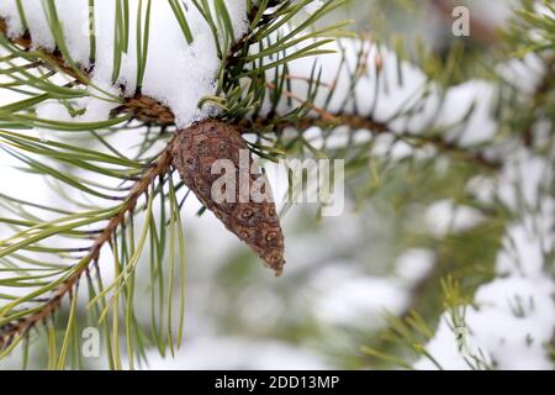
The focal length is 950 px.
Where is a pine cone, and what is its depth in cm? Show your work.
Position in the image: (238, 209)
Opposite edges: (189, 127), (283, 269)
Size in the image = √((283 - 189)² + (269 - 127)²) = 170 px
Real size ≈ 4.6 cm
Distance from the camera = focal length × real size / size in the image = 950 × 4.6 / 170 = 25.7 cm
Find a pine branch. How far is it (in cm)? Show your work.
Position in the image: (376, 131)
Opposite edges: (238, 121), (500, 163)
Size in the image = √((500 - 238)² + (163 - 121)²) = 265 px
Real size ≈ 9.2 cm
Distance from the camera = focal length × real size / size in the image = 950 × 9.2 / 265 = 33.0 cm
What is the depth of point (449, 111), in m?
0.351
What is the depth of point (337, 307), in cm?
48.7
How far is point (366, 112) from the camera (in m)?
0.325
